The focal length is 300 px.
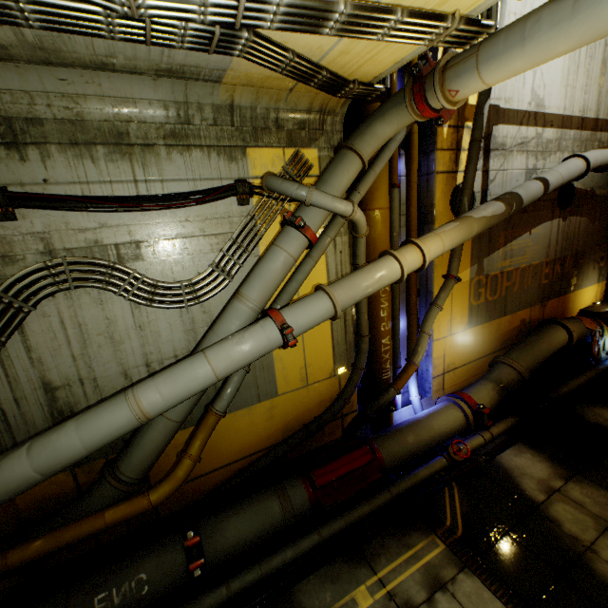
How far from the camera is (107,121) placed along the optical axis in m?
4.00

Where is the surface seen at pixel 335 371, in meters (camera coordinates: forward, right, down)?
(6.56, 0.69, 1.47)

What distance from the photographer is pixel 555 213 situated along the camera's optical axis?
9.22 metres

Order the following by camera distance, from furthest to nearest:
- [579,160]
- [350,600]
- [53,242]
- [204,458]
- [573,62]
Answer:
[573,62] > [579,160] > [204,458] > [350,600] > [53,242]

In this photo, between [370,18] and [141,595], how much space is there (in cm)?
739

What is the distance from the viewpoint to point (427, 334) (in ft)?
22.8

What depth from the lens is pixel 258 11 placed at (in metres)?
2.61

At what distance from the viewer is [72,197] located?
3.94 metres

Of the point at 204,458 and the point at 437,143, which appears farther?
the point at 437,143

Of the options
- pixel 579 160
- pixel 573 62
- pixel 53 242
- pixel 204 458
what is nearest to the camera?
pixel 53 242

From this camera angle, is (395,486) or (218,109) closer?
(218,109)

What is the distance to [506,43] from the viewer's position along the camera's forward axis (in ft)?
10.4

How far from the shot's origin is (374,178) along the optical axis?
18.4 feet

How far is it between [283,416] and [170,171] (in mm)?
4815

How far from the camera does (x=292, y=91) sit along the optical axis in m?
4.61

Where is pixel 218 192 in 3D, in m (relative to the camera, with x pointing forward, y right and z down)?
(4.70, -1.33, -1.72)

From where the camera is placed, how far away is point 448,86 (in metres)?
3.87

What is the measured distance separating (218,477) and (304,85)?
6.83 meters

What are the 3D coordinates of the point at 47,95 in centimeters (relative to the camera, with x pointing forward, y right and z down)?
(365, -307, -250)

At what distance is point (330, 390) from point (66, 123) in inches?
241

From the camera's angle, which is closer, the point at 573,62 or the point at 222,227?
the point at 222,227

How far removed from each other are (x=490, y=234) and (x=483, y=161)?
1846 mm

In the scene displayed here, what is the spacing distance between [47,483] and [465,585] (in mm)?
6275
